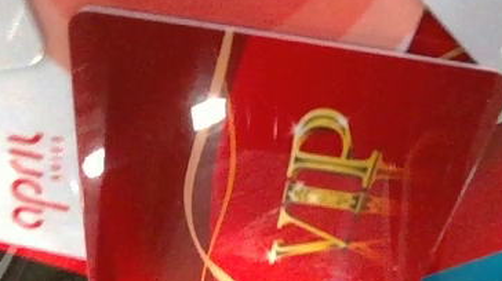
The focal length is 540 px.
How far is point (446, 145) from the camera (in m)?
0.069
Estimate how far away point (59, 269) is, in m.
0.093
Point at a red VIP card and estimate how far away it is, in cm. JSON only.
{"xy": [275, 181], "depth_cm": 7.4}
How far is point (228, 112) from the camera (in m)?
0.068
